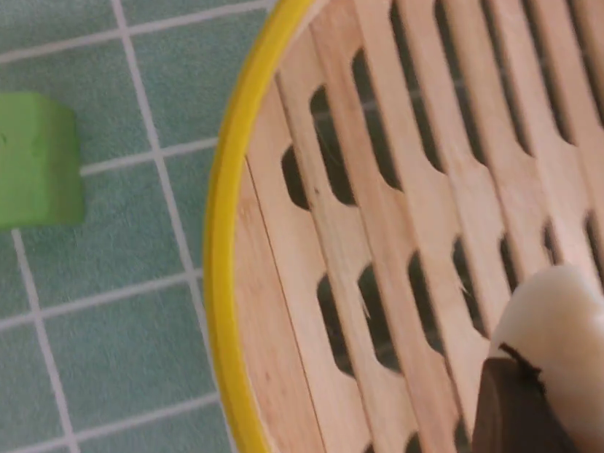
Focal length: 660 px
3D dist point (487,26) to point (532,269): 3 inches
camera proximity point (487,26) vs point (534,349): point (534,349)
depth of point (532,269): 8 inches
